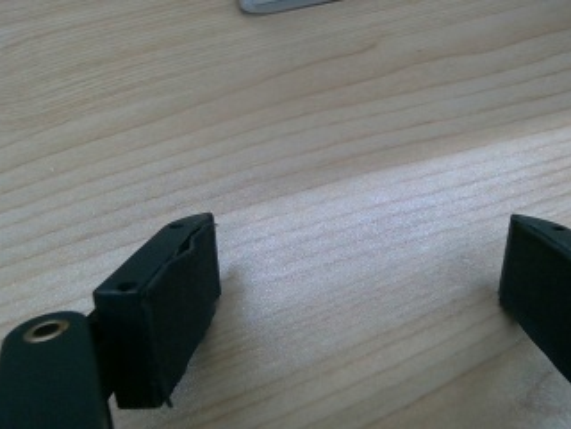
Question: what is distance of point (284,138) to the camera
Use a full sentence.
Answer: Point (284,138) appears at a camera distance of 13.0 centimetres.

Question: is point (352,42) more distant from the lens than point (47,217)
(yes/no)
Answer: Yes

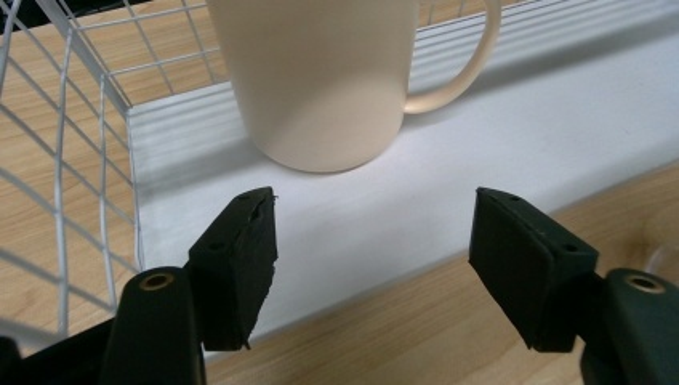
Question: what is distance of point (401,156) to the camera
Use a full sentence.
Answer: Point (401,156) appears at a camera distance of 18.0 centimetres.

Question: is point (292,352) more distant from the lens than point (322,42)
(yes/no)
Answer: Yes

